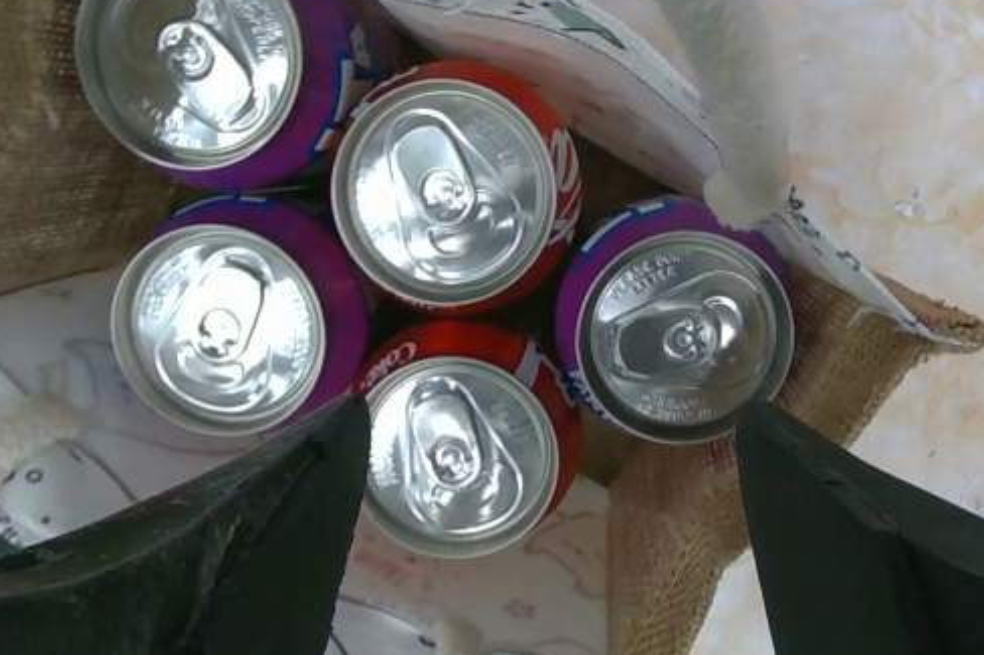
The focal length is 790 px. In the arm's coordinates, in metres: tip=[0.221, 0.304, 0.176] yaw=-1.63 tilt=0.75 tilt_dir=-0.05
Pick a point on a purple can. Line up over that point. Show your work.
Purple can: pixel (674, 311)
Where the gripper would land: (557, 353)
Error right in the picture ~ 0.028 m
Error up in the picture ~ 0.013 m
Picture right, in the arm's axes = (cos(yaw), sin(yaw)) = (cos(-1.63), sin(-1.63)) = (-0.059, -0.998)
Picture up, in the arm's axes = (-sin(yaw), cos(yaw)) = (0.998, -0.059)
Move = error right * picture right + error up * picture up = 0.028 * (-0.059, -0.998) + 0.013 * (0.998, -0.059) = (0.011, -0.029) m
Goal = tip + move = (0.221, 0.304) + (0.011, -0.029) = (0.232, 0.275) m
Distance to move = sqrt(0.011**2 + (-0.029)**2) = 0.031 m
Lined up before the move (within 0.02 m)? 0.031 >= 0.02, so no
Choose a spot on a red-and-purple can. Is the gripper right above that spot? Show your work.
Red-and-purple can: pixel (238, 311)
Where the gripper would land: (557, 353)
Error right in the picture ~ -0.077 m
Error up in the picture ~ 0.012 m
Picture right, in the arm's axes = (cos(yaw), sin(yaw)) = (cos(-1.63), sin(-1.63)) = (-0.059, -0.998)
Picture up, in the arm's axes = (-sin(yaw), cos(yaw)) = (0.998, -0.059)
Move = error right * picture right + error up * picture up = -0.077 * (-0.059, -0.998) + 0.012 * (0.998, -0.059) = (0.017, 0.076) m
Goal = tip + move = (0.221, 0.304) + (0.017, 0.076) = (0.238, 0.380) m
Distance to move = sqrt(0.017**2 + 0.076**2) = 0.078 m
Lined up (within 0.02 m)? 0.078 >= 0.02, so no
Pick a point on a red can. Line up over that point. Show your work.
Red can: pixel (476, 418)
Where the gripper would land: (557, 353)
Error right in the picture ~ -0.020 m
Error up in the picture ~ -0.014 m
Picture right, in the arm's axes = (cos(yaw), sin(yaw)) = (cos(-1.63), sin(-1.63)) = (-0.059, -0.998)
Picture up, in the arm's axes = (-sin(yaw), cos(yaw)) = (0.998, -0.059)
Move = error right * picture right + error up * picture up = -0.020 * (-0.059, -0.998) + (-0.014) * (0.998, -0.059) = (-0.013, 0.021) m
Goal = tip + move = (0.221, 0.304) + (-0.013, 0.021) = (0.208, 0.325) m
Distance to move = sqrt((-0.013)**2 + 0.021**2) = 0.025 m
Lined up before the move (within 0.02 m)? 0.025 >= 0.02, so no
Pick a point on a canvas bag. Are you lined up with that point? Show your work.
Canvas bag: pixel (37, 194)
Where the gripper would land: (557, 353)
Error right in the picture ~ -0.125 m
Error up in the picture ~ 0.040 m
Picture right, in the arm's axes = (cos(yaw), sin(yaw)) = (cos(-1.63), sin(-1.63)) = (-0.059, -0.998)
Picture up, in the arm's axes = (-sin(yaw), cos(yaw)) = (0.998, -0.059)
Move = error right * picture right + error up * picture up = -0.125 * (-0.059, -0.998) + 0.040 * (0.998, -0.059) = (0.047, 0.122) m
Goal = tip + move = (0.221, 0.304) + (0.047, 0.122) = (0.268, 0.426) m
Distance to move = sqrt(0.047**2 + 0.122**2) = 0.131 m
Lined up (within 0.02 m)? 0.131 >= 0.02, so no
